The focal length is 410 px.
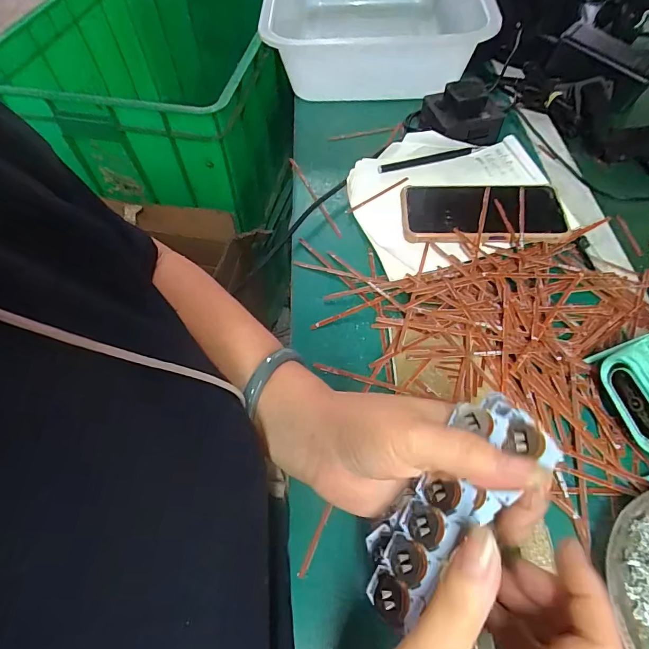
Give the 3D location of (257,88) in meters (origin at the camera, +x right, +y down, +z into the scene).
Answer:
(-0.146, -0.511, 0.889)

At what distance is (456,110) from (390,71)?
0.378 feet

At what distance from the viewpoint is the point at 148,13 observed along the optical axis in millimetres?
1130

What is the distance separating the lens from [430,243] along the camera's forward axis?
0.418 meters

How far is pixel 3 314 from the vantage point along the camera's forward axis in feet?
0.472

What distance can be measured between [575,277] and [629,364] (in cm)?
11.3

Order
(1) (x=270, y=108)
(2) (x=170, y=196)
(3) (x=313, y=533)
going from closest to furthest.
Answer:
(3) (x=313, y=533) < (2) (x=170, y=196) < (1) (x=270, y=108)

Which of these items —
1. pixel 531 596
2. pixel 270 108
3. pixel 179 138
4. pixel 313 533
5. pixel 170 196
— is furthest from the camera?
pixel 270 108

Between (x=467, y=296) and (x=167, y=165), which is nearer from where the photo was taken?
(x=467, y=296)

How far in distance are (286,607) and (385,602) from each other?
10.1 centimetres

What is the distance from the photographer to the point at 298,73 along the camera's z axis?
55.1cm

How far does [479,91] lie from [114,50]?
3.963 feet

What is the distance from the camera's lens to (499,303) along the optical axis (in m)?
0.365

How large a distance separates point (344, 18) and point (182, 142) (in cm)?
35.7

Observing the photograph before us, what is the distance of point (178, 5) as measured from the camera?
1.080 m

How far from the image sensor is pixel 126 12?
1140mm

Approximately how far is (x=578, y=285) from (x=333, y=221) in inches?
9.87

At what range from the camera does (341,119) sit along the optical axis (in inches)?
22.35

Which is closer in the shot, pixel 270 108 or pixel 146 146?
pixel 146 146

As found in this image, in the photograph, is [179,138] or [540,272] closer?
[540,272]

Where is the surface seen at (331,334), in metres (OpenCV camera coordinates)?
(0.006, 0.009, 0.379)

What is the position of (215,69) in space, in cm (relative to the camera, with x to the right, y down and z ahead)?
(-30.1, -70.6, 113.8)

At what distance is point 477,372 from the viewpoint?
1.101 feet
